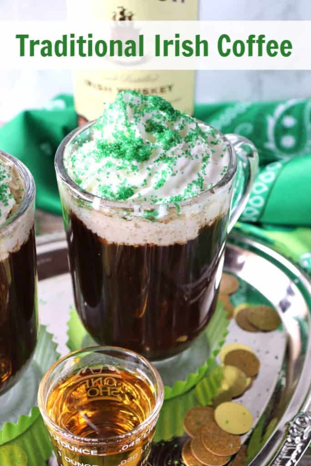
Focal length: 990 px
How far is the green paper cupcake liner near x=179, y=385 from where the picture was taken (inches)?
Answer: Looks like 20.4 in.
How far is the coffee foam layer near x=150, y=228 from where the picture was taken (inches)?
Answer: Looks like 17.8 in.
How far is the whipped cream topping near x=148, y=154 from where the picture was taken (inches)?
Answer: Looks like 18.2 in.
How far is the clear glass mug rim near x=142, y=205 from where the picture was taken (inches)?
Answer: Looks like 17.5 in.
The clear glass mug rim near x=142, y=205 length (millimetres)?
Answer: About 81 mm, I think.
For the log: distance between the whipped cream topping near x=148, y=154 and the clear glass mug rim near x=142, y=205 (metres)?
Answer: 0.030 m
